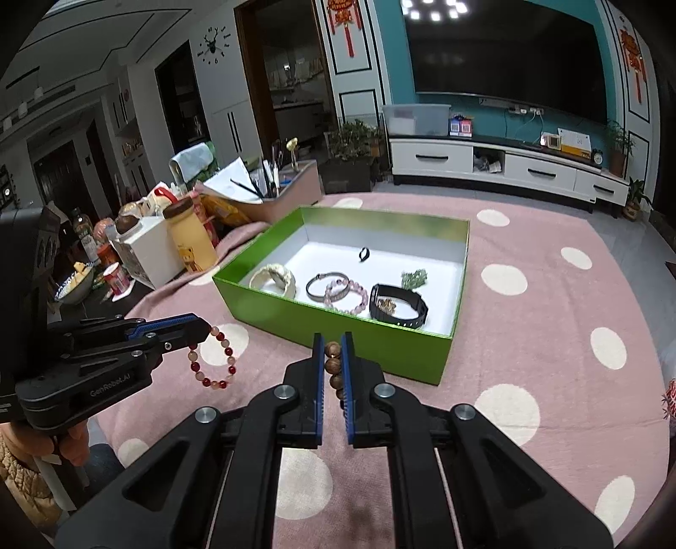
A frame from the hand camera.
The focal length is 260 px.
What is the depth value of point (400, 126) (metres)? 1.59 metres
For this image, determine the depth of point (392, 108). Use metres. 1.52 metres
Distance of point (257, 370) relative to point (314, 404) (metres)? 0.22 metres
